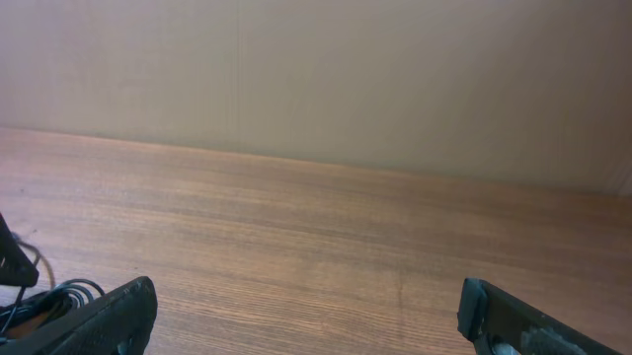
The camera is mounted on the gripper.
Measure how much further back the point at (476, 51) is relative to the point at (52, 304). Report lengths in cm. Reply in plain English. Just about 23.5 centimetres.
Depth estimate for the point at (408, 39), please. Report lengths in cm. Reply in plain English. Approximately 53.5 centimetres.
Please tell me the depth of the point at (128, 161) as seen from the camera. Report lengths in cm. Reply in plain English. Around 57.9 centimetres.
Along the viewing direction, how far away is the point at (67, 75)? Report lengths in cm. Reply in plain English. It's roughly 63.2 centimetres from the lens.
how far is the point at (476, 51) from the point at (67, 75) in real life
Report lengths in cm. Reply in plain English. It comes to 76.9 centimetres.
